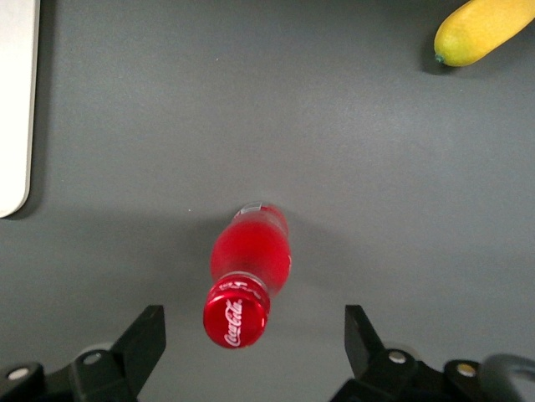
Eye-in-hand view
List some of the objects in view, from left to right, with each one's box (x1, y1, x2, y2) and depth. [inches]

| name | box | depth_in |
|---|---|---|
| white board | [0, 0, 40, 218] | 11.4 |
| red Coca-Cola bottle | [203, 202, 291, 348] | 6.4 |
| yellow squash | [435, 0, 535, 66] | 9.9 |

